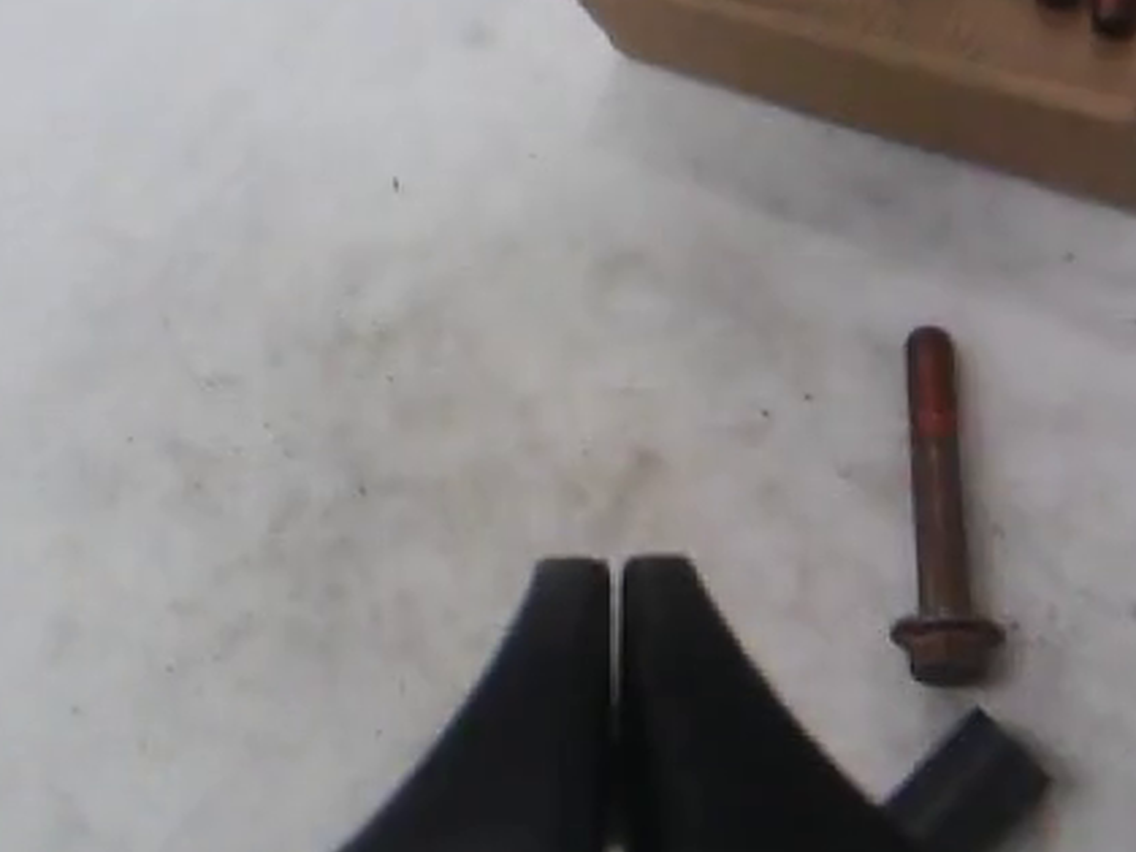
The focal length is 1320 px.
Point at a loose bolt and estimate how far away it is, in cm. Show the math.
Pixel: (936, 497)
Edges: (946, 335), (946, 685)
Apparent size = 685 - 335 = 350 px
Actual size: about 7.2 cm
Depth = focal length * actual size / apparent size = 1320 * 7.2 / 350 = 27.2 cm
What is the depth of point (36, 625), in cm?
34.5
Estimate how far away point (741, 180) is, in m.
0.325
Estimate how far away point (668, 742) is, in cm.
8.6
